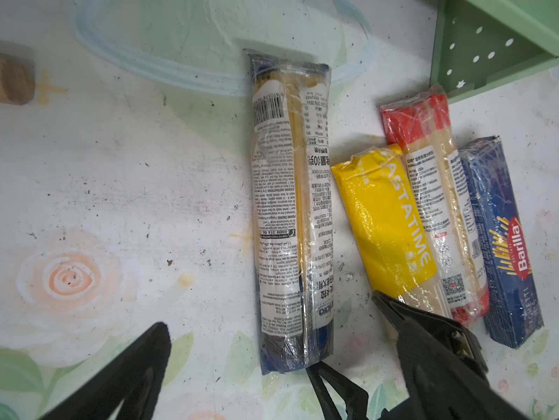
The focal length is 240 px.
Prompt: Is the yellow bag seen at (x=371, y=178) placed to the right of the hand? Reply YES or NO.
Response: YES

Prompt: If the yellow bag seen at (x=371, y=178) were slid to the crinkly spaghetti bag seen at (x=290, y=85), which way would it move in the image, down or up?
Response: Up

